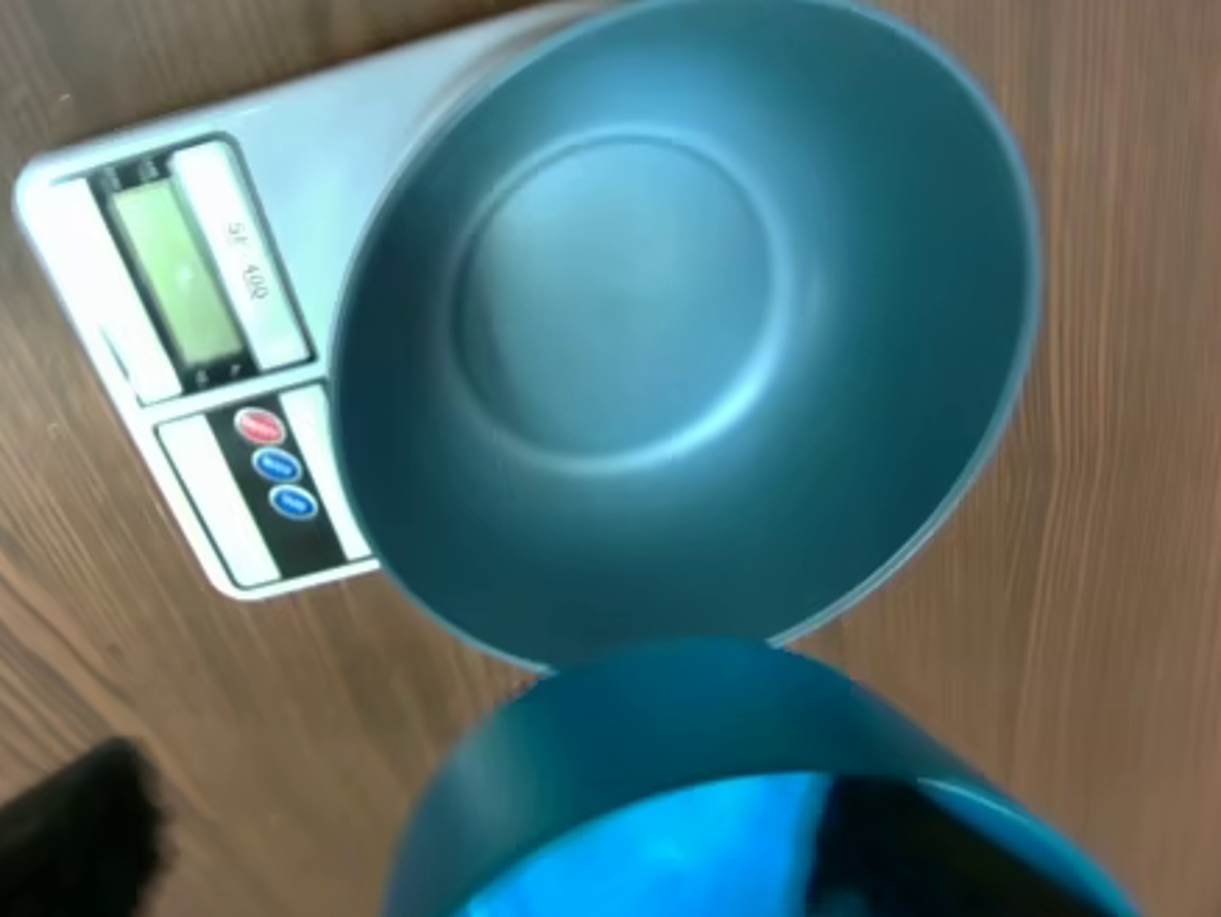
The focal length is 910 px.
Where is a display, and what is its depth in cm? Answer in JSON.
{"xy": [174, 268], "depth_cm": 25.1}
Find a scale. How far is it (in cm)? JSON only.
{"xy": [193, 216], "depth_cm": 24.4}
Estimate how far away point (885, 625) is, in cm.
41.1
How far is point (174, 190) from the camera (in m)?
0.241
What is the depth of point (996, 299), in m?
0.219
